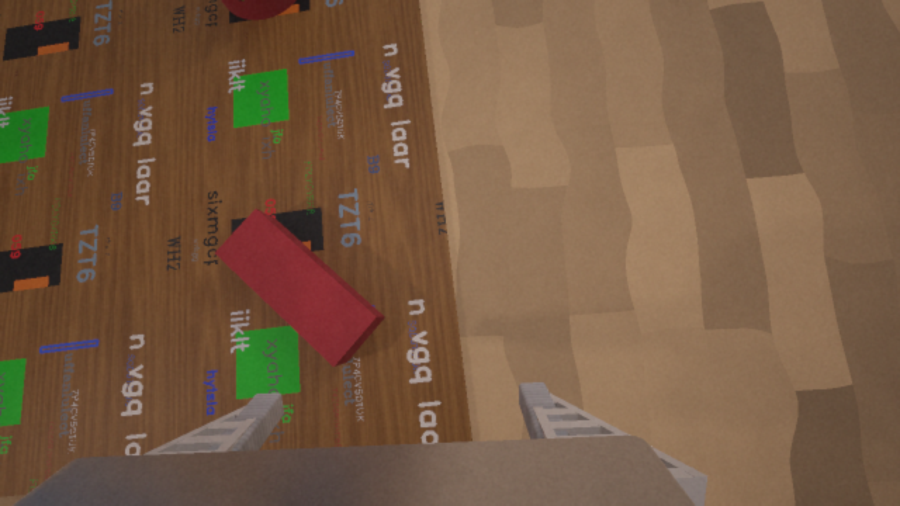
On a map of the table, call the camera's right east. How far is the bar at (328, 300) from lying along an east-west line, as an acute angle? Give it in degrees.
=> 40
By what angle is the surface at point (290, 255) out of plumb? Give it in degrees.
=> 90
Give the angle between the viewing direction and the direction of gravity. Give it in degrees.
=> 11
